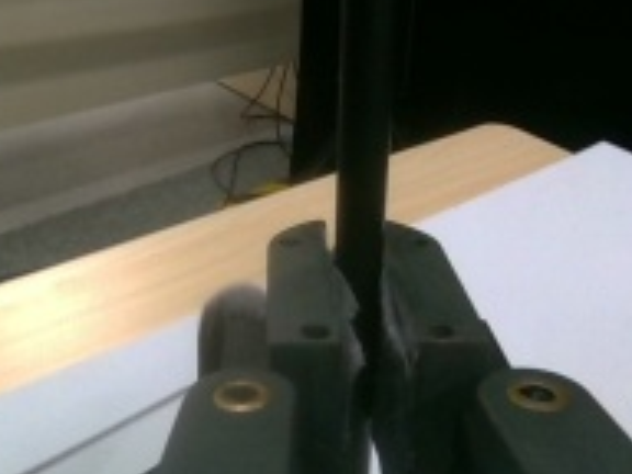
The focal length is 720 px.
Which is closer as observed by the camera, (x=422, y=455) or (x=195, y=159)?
(x=422, y=455)

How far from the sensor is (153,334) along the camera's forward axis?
1.127 ft

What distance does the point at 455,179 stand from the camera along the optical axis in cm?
56.8

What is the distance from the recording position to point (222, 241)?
455 millimetres

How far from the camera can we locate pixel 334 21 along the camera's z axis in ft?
4.495

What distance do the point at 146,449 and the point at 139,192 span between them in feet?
5.013

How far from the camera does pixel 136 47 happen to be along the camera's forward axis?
156.0 cm

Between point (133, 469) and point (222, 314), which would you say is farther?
point (133, 469)

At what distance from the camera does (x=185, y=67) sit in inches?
66.36

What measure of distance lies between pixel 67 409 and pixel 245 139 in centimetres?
182.4

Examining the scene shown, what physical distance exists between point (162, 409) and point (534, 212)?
11.87 inches

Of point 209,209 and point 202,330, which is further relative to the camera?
point 209,209

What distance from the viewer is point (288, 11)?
1.842 m

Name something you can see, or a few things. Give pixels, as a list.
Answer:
- thin black pen (367, 90)

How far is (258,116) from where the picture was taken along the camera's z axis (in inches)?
87.59

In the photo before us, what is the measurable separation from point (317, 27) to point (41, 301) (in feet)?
3.582

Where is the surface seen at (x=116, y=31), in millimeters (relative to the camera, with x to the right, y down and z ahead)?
(-426, -438, 1501)

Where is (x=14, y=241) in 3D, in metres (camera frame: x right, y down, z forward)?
(-0.655, 0.011, 1.519)
